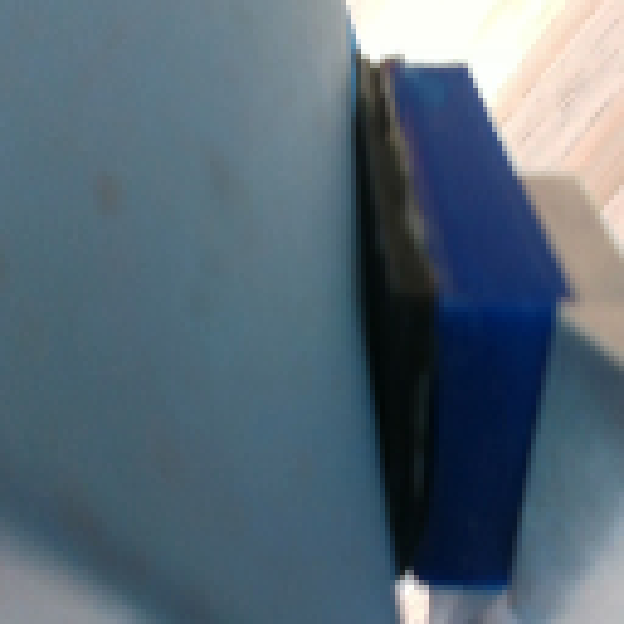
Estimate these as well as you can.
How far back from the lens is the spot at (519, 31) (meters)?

I'd estimate 0.267 m.

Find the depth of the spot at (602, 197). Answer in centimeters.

Depth: 30.7 cm.

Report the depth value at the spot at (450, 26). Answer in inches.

I'd estimate 10.3 in.

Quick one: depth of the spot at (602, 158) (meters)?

Depth: 0.299 m.

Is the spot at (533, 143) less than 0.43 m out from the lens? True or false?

true

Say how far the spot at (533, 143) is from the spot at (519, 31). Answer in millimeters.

Approximately 42 mm.

